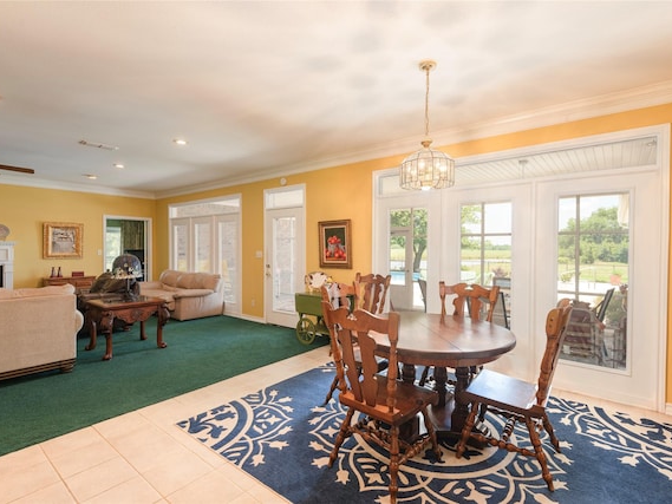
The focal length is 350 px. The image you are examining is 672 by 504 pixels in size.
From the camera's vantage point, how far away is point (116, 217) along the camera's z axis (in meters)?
7.69

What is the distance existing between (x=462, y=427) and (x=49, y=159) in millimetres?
6341

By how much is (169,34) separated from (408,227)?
2904 millimetres

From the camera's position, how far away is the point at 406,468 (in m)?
1.99

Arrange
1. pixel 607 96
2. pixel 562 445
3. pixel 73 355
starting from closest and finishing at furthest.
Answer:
pixel 562 445
pixel 607 96
pixel 73 355

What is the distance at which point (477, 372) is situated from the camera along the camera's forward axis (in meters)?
2.77

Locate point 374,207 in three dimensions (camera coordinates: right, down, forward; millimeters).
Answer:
(495, -563, 4342)

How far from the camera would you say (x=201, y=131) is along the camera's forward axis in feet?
12.9

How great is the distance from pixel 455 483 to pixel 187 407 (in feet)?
6.72

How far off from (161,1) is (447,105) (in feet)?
7.48

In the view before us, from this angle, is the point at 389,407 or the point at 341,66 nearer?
the point at 389,407

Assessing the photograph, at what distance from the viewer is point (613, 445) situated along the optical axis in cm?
220

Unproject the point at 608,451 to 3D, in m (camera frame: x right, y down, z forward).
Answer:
(1.72, 1.25, 2.13)

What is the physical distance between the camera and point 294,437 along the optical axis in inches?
92.5

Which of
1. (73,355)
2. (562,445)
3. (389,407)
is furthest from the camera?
(73,355)

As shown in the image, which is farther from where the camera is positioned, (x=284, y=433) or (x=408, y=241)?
(x=408, y=241)

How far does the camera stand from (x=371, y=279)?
138 inches

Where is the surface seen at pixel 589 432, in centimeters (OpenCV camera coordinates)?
(176, 125, 236)

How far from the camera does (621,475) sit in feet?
6.27

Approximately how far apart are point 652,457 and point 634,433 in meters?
0.30

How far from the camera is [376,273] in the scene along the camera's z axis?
4.35m

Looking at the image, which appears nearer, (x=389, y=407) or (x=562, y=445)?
(x=389, y=407)

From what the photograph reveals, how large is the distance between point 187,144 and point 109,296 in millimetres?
2295
